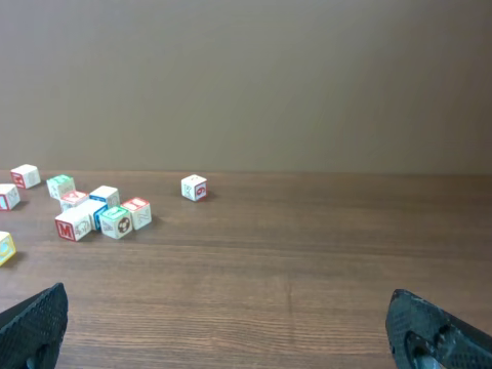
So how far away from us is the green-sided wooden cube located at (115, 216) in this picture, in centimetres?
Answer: 43.0 cm
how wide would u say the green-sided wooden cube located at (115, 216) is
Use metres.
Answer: 0.039 m
